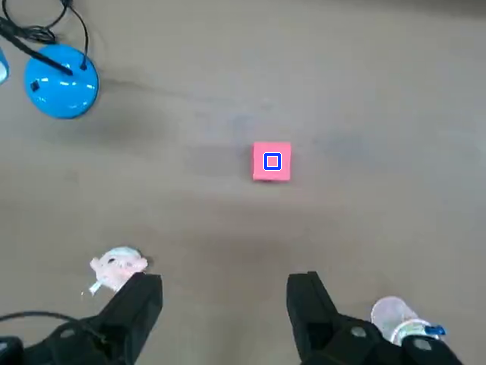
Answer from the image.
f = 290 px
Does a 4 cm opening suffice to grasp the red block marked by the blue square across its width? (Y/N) N
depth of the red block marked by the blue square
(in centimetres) 47.8 cm
